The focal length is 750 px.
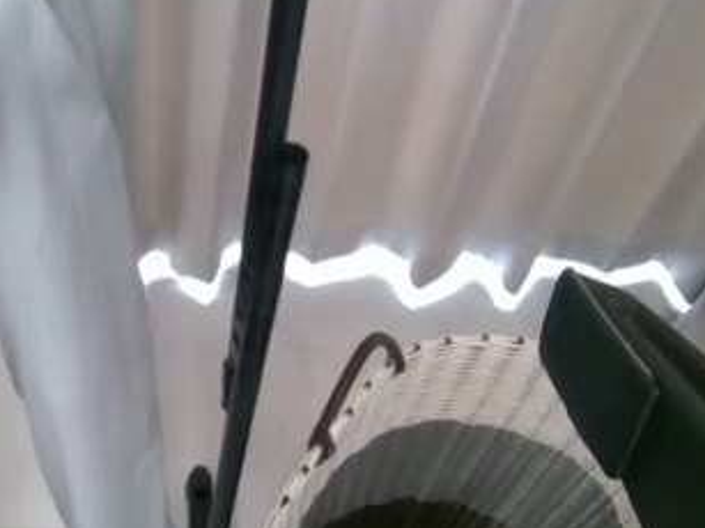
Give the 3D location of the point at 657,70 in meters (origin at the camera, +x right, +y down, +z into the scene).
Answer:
(0.500, -0.322, 1.369)

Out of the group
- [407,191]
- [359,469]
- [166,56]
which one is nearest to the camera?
[359,469]

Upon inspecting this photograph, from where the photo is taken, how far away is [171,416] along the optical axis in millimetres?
1193

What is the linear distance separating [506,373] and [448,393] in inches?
2.62

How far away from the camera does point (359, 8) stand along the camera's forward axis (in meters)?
1.184

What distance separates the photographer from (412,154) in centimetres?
143.1

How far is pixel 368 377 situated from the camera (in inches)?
28.36

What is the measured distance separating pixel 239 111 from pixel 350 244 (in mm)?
431

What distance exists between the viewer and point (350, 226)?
1536 millimetres

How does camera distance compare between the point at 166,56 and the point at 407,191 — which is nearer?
the point at 166,56

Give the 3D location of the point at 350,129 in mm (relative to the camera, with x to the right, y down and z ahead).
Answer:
(-8, -239, 1355)

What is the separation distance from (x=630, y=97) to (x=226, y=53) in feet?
2.327

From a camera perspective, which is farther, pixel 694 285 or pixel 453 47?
pixel 694 285

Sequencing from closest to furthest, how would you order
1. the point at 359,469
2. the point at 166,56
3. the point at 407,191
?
the point at 359,469 < the point at 166,56 < the point at 407,191

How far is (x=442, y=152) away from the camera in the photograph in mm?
1431

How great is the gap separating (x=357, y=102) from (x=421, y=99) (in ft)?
0.370

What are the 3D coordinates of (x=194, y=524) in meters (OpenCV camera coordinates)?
(-0.227, 0.378, 1.042)

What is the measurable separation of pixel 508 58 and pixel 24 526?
1058mm

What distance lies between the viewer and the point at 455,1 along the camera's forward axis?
1.213 meters

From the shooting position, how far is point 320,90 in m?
1.278

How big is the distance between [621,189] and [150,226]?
910 millimetres

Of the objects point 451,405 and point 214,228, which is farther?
point 214,228

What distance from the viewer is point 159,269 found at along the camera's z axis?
4.663ft
